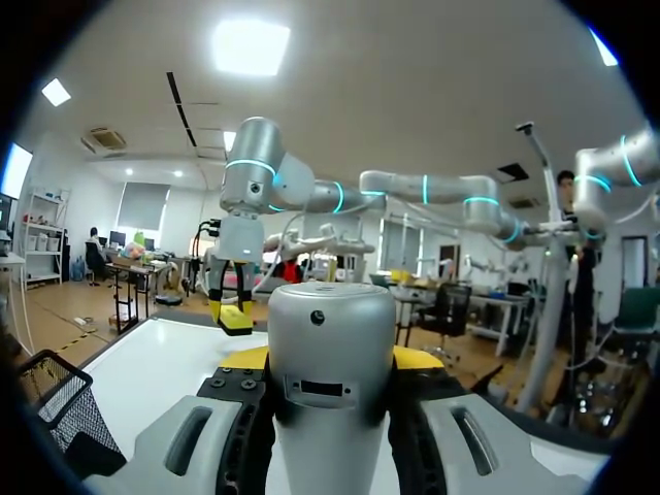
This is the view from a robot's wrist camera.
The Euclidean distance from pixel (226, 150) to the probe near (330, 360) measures 12.6 feet.
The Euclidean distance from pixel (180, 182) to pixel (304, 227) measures 10.0 feet.
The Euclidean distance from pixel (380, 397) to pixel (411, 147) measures 10.4 feet.
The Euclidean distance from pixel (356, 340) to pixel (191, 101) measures 9.6 feet.
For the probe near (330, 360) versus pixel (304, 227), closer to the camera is the probe near (330, 360).
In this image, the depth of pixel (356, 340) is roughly 0.2 feet.
